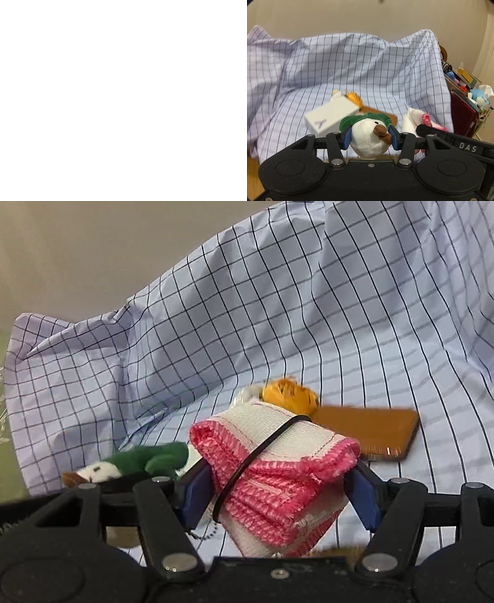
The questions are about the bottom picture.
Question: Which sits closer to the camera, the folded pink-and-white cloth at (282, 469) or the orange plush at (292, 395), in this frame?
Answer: folded pink-and-white cloth

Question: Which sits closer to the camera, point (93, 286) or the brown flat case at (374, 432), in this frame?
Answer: brown flat case at (374, 432)

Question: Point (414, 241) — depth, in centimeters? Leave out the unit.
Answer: 43.1

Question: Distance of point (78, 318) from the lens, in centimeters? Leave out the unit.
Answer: 69.2

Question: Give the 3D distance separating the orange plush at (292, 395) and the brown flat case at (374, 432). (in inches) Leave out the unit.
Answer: 5.0

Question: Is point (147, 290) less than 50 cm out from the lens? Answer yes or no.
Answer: No

